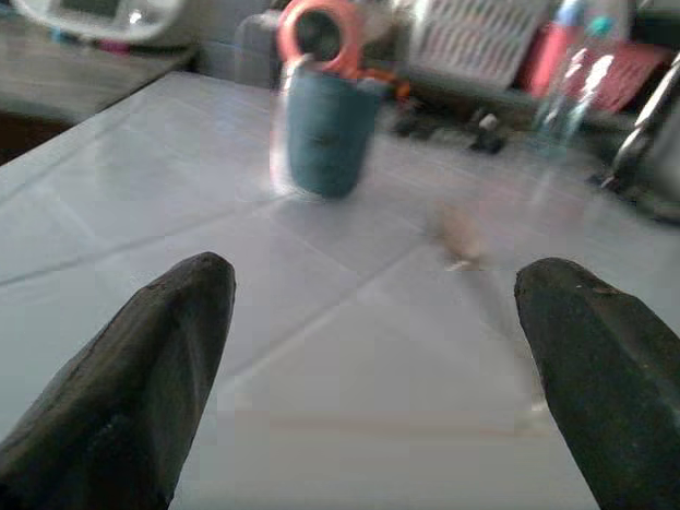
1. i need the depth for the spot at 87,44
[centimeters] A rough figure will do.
75
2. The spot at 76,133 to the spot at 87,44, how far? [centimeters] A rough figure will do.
51
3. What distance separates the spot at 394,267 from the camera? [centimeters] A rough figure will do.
27
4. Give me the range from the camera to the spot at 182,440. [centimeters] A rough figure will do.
8
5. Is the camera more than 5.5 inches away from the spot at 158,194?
Yes.
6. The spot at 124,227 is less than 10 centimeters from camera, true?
No.
